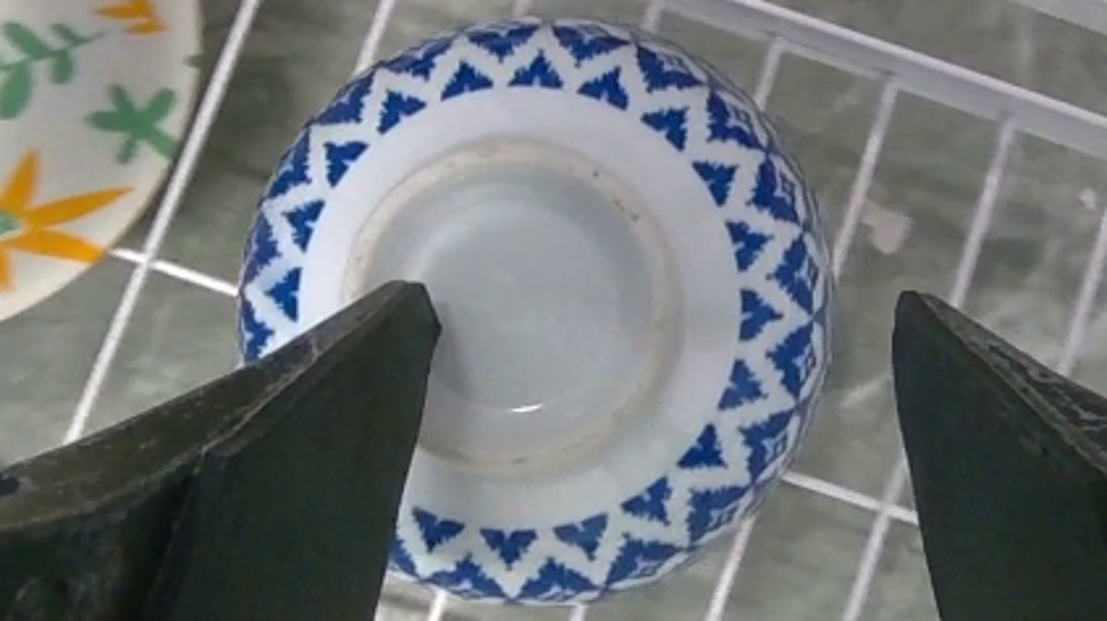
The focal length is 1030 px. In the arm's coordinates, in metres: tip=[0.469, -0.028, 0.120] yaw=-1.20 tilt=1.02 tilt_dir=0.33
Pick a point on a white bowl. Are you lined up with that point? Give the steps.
White bowl: at (17, 3)
Going straight down, the gripper lands at: (677, 322)
Error right in the picture ~ -0.113 m
Error up in the picture ~ 0.055 m
Picture right, in the arm's axes = (cos(yaw), sin(yaw)) = (cos(-1.20), sin(-1.20)) = (0.362, -0.932)
Picture up, in the arm's axes = (-sin(yaw), cos(yaw)) = (0.932, 0.362)
Move = error right * picture right + error up * picture up = -0.113 * (0.362, -0.932) + 0.055 * (0.932, 0.362) = (0.010, 0.125) m
New position = tip + move = (0.469, -0.028) + (0.010, 0.125) = (0.479, 0.097) m
Distance to move = sqrt(0.010**2 + 0.125**2) = 0.125 m
Lined up (within 0.02 m)? 0.125 >= 0.02, so no
